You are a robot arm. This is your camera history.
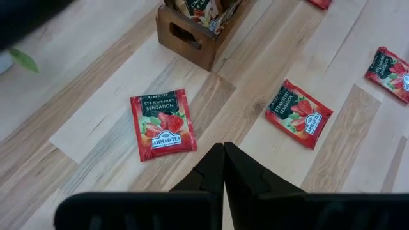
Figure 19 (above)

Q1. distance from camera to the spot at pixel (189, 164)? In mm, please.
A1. 234mm

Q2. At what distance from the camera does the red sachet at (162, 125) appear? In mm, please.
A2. 236mm

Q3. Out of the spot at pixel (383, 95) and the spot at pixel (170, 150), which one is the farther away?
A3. The spot at pixel (383, 95)

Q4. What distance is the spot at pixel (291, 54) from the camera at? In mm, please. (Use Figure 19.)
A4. 290mm

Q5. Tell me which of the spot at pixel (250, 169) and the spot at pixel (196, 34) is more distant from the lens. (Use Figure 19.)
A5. The spot at pixel (196, 34)

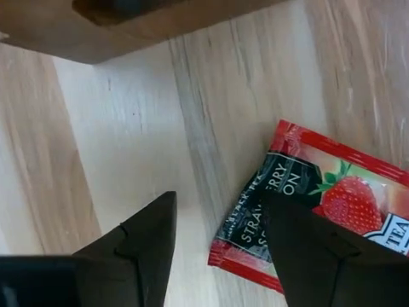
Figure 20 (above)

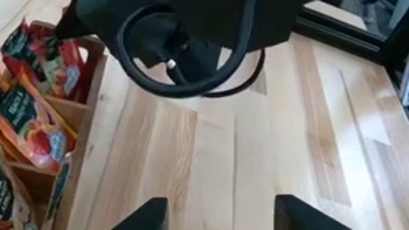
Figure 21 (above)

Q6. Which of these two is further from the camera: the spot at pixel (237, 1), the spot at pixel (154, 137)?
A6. The spot at pixel (154, 137)

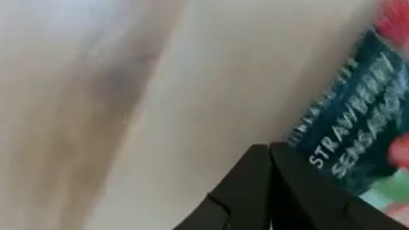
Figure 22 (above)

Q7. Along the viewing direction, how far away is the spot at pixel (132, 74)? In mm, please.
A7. 108mm

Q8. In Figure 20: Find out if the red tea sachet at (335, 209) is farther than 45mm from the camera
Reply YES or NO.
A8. YES

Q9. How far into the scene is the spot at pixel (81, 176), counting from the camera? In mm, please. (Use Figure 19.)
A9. 217mm

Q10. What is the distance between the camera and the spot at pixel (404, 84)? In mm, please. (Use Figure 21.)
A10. 723mm

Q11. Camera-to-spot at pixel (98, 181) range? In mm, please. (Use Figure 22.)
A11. 114mm

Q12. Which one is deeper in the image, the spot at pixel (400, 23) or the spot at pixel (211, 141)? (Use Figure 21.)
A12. The spot at pixel (400, 23)

